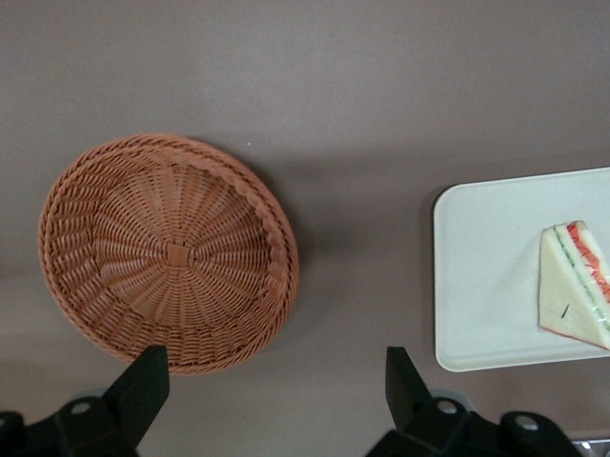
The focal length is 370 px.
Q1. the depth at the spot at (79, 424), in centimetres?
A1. 10 cm

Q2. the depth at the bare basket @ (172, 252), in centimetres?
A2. 45 cm

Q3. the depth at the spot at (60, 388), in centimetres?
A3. 54 cm

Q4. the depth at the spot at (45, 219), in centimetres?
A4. 40 cm

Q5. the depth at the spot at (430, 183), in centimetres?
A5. 44 cm

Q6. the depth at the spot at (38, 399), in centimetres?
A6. 54 cm

